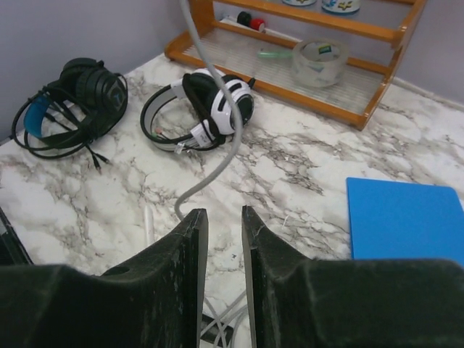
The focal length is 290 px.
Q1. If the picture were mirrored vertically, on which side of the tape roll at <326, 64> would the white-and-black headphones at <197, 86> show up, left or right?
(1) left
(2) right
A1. 1

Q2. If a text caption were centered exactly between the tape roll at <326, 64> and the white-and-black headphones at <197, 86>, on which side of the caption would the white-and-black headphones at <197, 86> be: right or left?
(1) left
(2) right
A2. 1

